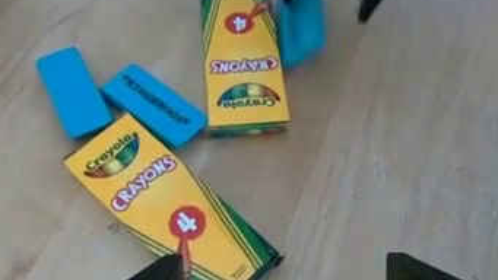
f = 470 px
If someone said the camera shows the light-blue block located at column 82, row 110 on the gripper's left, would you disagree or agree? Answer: agree
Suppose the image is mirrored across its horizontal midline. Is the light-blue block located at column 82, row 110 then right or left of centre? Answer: left
